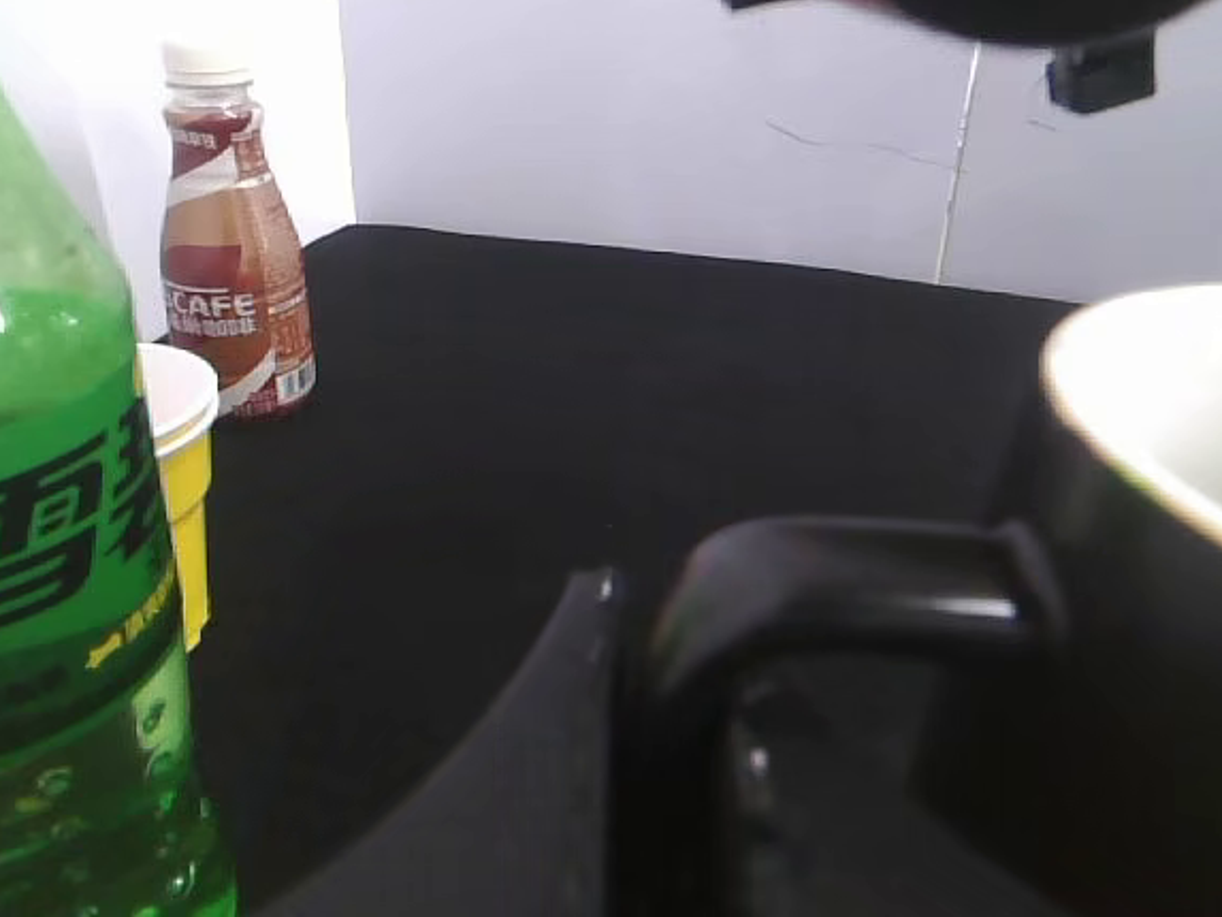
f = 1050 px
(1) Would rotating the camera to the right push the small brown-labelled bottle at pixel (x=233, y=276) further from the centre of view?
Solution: yes
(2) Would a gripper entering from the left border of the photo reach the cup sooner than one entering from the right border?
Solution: yes
